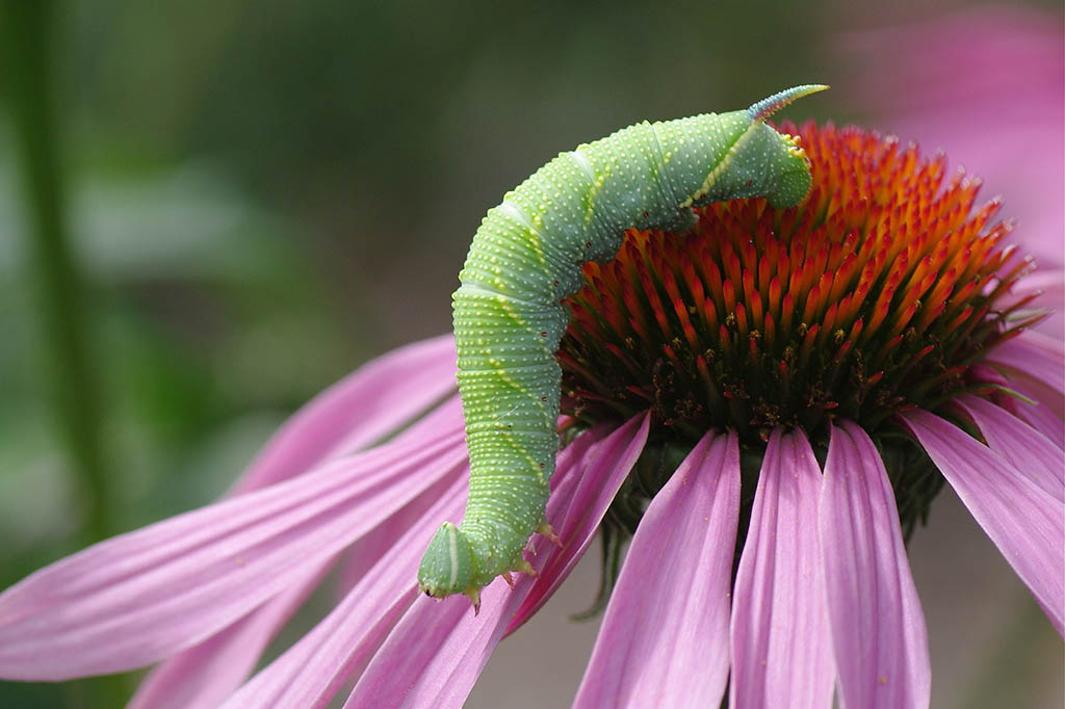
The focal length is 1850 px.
camera depth of the spiky flower center located at (797, 319):
14.0 cm.
direct distance the spiky flower center located at (797, 319)–the spot at (984, 452):
1.7 cm.
depth at the spot at (884, 541):
12.3 cm.
spatial distance the spot at (523, 369) to the spot at (519, 259):
0.8 cm.
range to the spot at (984, 452):
13.2 cm.
